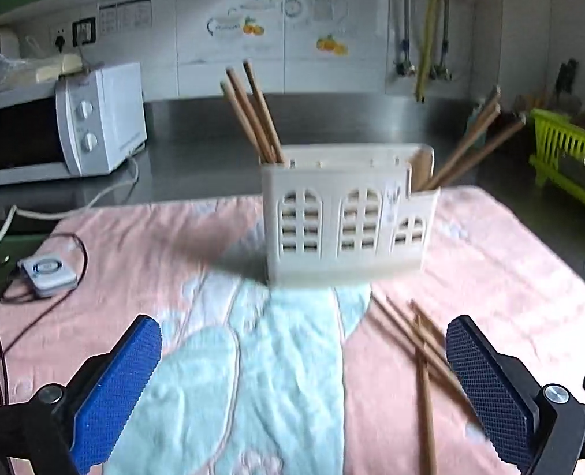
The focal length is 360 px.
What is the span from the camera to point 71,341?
1.008ft

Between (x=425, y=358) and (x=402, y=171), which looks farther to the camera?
(x=402, y=171)

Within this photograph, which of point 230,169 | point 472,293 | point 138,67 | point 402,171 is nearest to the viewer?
point 402,171

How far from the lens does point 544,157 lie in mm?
686

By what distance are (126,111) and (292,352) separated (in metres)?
0.79

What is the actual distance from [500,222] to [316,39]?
2.571ft

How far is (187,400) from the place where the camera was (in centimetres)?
26.7

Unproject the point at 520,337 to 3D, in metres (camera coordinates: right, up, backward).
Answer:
(0.238, -0.109, -0.309)

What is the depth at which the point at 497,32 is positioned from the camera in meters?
0.85

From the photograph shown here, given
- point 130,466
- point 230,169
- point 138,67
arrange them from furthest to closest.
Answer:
point 138,67
point 230,169
point 130,466

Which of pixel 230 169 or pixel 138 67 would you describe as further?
pixel 138 67

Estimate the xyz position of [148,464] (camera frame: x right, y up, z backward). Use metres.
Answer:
(-0.108, -0.170, -0.211)

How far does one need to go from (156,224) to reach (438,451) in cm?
48.0

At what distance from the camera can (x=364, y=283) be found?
1.317ft

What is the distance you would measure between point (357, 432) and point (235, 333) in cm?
15.3

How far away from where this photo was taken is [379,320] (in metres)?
0.35

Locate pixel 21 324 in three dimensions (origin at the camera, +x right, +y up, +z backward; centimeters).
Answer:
(-31.4, -10.6, -31.5)

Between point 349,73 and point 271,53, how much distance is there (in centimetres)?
25.4

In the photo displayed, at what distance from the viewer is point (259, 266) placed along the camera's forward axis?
437 millimetres

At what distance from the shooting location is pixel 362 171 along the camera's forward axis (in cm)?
33.4

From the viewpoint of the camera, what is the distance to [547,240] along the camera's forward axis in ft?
1.65

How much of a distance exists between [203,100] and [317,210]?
0.83 meters

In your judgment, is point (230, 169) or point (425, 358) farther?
point (230, 169)
